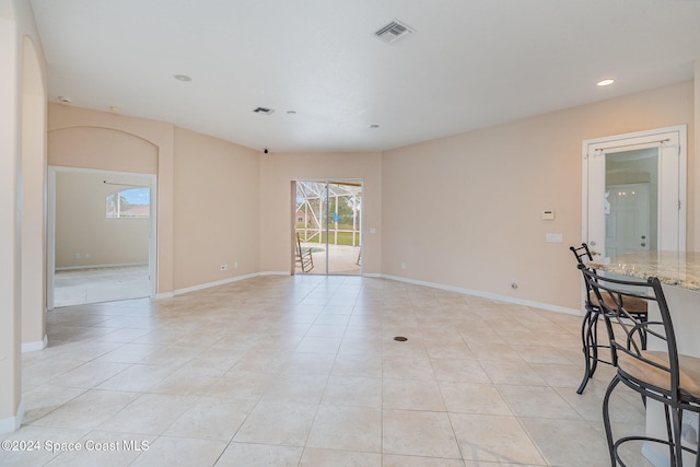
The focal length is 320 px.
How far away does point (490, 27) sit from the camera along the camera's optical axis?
2783mm

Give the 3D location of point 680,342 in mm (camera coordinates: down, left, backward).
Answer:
(568, -1719, -1670)

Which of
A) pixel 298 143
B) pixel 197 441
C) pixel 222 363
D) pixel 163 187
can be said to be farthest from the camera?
pixel 298 143

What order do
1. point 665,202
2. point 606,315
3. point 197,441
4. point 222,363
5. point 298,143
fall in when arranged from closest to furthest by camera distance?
point 606,315 → point 197,441 → point 222,363 → point 665,202 → point 298,143

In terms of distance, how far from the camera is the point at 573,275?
183 inches

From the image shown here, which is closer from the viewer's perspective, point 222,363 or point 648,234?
point 222,363

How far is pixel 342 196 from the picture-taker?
8.42m

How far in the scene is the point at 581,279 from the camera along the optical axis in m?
4.57

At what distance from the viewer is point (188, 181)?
6.04 meters

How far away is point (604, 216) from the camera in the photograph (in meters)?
4.47

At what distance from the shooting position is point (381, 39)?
297 centimetres

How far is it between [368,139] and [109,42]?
4.37 metres

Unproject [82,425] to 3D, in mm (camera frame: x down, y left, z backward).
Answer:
(1234, 1715, -2061)

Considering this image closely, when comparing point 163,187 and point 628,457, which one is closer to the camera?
point 628,457

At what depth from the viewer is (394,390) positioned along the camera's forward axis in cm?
251

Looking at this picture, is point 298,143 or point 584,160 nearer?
point 584,160

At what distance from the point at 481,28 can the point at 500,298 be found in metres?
4.22

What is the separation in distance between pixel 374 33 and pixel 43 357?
4.41 meters

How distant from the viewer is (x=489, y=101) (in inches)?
175

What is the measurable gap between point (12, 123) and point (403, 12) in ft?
9.27

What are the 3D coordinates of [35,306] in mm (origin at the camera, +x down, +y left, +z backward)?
(757, 3247, -3318)

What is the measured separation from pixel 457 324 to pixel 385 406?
7.36 ft

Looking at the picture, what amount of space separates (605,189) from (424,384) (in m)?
3.92
